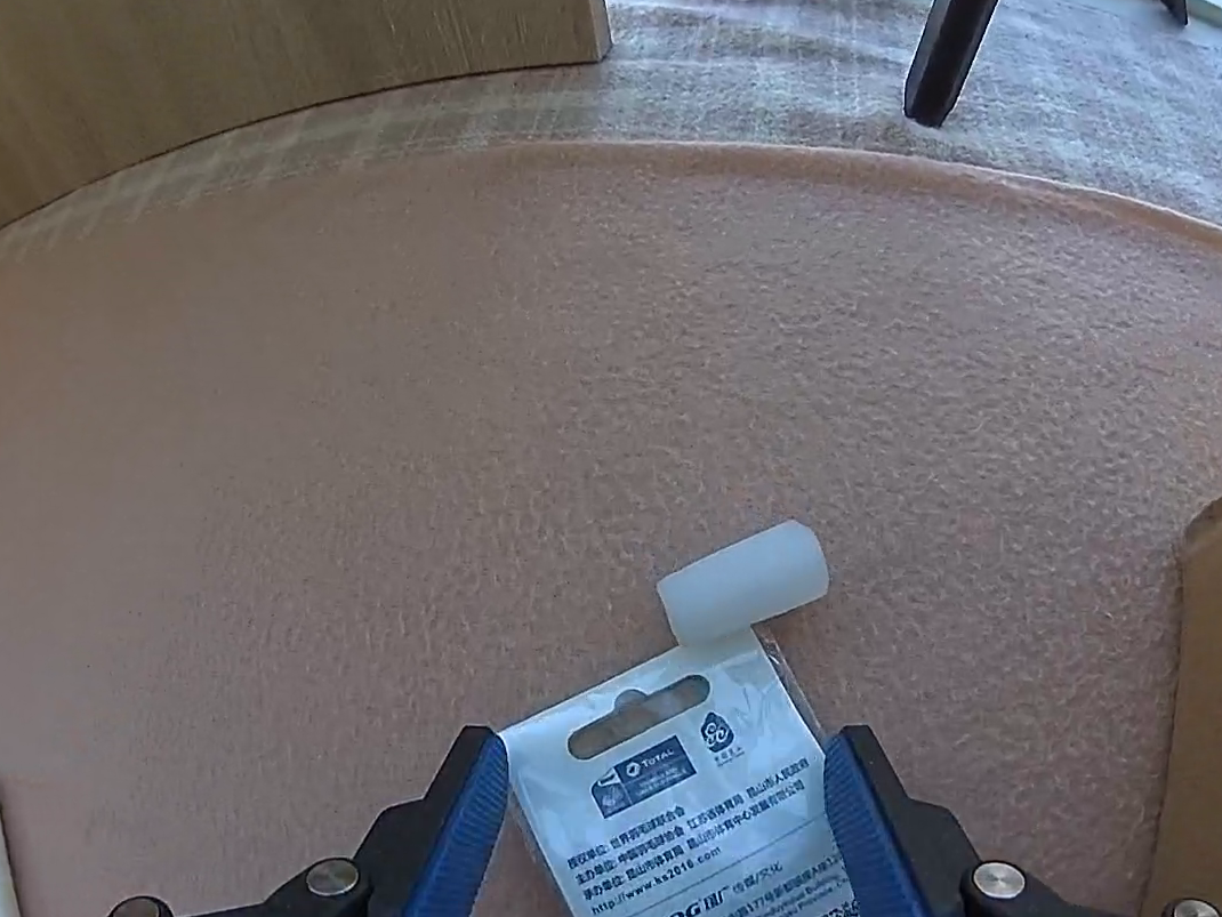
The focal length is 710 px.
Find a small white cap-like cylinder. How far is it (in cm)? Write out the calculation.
Location: (745, 585)
Edge pixels: (667, 615), (822, 551)
Size in the image = √((822 - 667)² + (615 - 551)²) = 168 px
Actual size ≈ 3.1 cm
Depth = focal length · actual size / size in the image = 710 · 3.1 / 168 = 13.1 cm
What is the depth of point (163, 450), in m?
0.18
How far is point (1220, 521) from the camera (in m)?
0.11
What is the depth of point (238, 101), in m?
0.22
